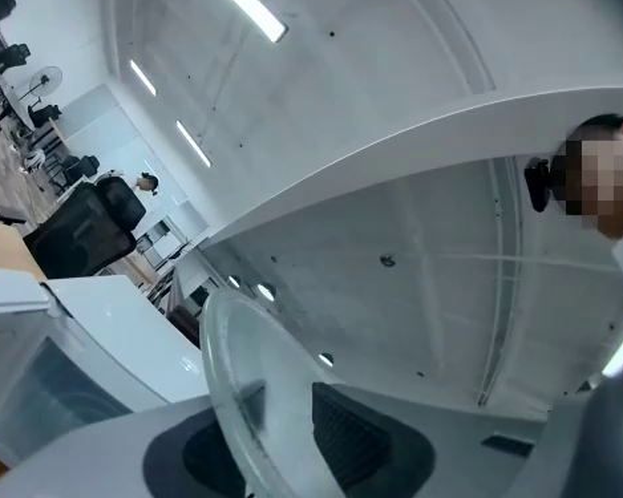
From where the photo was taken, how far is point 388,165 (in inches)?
40.34

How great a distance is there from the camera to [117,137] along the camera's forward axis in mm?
2676

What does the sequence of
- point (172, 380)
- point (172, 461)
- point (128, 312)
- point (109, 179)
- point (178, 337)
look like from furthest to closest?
point (109, 179) → point (178, 337) → point (128, 312) → point (172, 380) → point (172, 461)

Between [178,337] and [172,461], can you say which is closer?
[172,461]

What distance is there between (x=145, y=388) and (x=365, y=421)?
165mm

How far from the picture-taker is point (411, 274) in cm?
236.2

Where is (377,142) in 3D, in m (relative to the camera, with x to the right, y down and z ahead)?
(0.335, -0.534, 0.974)

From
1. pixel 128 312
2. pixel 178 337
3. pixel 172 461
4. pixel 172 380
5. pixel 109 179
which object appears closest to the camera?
pixel 172 461

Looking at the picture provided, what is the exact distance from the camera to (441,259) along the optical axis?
6.653 feet

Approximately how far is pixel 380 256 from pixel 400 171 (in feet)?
5.33

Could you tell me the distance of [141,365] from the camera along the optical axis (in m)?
0.12

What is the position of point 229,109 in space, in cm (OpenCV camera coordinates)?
(-116.3, -217.9, 269.1)

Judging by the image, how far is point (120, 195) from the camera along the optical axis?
32.89 inches

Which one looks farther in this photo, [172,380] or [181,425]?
[172,380]

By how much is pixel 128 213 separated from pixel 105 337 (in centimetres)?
118.1

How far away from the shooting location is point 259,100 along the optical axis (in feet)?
7.77

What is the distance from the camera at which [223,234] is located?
3.35m

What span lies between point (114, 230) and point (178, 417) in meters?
1.32

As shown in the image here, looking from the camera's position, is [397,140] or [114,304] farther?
[397,140]

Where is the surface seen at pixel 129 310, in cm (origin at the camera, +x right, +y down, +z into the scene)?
(-24.5, 7.4, 19.8)

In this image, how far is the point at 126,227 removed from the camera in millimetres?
882

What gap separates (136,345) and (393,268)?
8.647 feet

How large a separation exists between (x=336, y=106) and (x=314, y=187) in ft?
3.87
